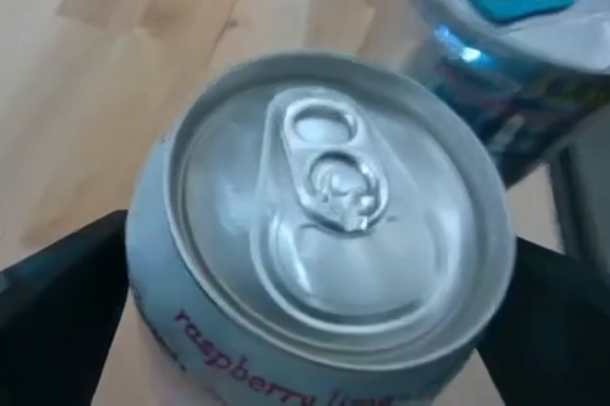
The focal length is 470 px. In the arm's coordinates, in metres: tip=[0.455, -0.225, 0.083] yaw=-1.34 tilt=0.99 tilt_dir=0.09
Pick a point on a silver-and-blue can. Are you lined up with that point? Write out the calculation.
Silver-and-blue can: at (537, 23)
Going straight down, the gripper lands at: (287, 232)
Error right in the picture ≈ 0.035 m
Error up in the picture ≈ 0.022 m
Picture right, in the arm's axes = (cos(yaw), sin(yaw)) = (cos(-1.34), sin(-1.34)) = (0.229, -0.973)
Picture up, in the arm's axes = (-sin(yaw), cos(yaw)) = (0.973, 0.229)
Move = error right × picture right + error up × picture up = 0.035 × (0.229, -0.973) + 0.022 × (0.973, 0.229) = (0.029, -0.029) m
New position = tip + move = (0.455, -0.225) + (0.029, -0.029) = (0.484, -0.254) m
Distance to move = √(0.029² + (-0.029)²) = 0.041 m
Lined up (within 0.02 m)? 0.041 ≥ 0.02, so no
